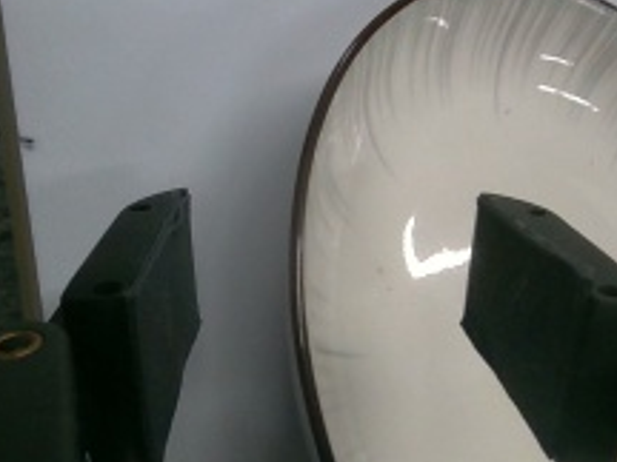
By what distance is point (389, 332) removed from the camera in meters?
0.134

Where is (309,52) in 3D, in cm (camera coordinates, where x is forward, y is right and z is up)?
(16.0, 0.0, 4.5)

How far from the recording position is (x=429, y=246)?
0.480 feet

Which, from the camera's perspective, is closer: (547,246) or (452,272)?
(547,246)

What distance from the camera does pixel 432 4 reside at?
0.146 m

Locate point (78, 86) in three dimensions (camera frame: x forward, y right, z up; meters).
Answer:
(0.127, -0.047, 0.029)

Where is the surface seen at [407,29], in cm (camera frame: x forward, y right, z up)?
(14.4, 2.2, 4.6)

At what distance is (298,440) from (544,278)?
0.208ft

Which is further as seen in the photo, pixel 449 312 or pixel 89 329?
pixel 449 312

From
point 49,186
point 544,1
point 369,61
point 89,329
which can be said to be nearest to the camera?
point 89,329

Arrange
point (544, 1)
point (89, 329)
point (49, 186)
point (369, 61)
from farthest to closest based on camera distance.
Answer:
1. point (544, 1)
2. point (369, 61)
3. point (49, 186)
4. point (89, 329)

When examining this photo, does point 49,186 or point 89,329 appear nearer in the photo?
point 89,329

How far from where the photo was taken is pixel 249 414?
121mm

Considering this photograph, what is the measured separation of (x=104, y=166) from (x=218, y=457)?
6.1 centimetres

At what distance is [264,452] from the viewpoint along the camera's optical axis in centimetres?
12.0

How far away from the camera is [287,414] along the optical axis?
0.125m

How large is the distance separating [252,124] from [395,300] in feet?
0.171

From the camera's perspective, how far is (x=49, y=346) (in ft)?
0.228

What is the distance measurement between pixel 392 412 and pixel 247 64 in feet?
0.284

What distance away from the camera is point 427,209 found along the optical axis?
0.491 ft

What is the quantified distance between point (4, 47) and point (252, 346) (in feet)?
0.256

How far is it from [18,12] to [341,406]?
10.3cm

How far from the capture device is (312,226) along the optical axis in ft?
0.426
